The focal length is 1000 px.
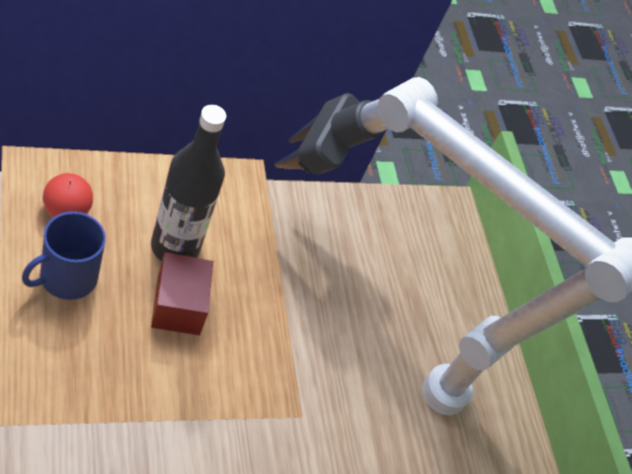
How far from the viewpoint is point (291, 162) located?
143.7cm

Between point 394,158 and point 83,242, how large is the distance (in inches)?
51.32

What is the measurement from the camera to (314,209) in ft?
5.319

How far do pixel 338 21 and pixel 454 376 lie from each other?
0.763m

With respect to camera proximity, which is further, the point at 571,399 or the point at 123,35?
the point at 123,35

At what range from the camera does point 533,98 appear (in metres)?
2.881

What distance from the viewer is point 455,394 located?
1.444 metres

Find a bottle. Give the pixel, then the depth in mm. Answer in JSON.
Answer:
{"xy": [191, 191], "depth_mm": 1341}

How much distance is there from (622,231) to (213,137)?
1.682m

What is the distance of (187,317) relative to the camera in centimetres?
139.1

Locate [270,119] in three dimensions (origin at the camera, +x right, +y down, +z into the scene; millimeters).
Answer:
(-95, -242, 2067)

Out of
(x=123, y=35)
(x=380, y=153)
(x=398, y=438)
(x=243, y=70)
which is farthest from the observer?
(x=380, y=153)

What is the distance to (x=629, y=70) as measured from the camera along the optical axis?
307.8 cm

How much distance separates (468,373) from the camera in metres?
1.394

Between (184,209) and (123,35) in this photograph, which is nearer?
(184,209)

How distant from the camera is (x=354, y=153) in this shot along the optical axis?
2.212 metres

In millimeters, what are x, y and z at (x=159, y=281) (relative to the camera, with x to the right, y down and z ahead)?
(-219, 63, 1404)

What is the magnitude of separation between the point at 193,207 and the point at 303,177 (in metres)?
0.901
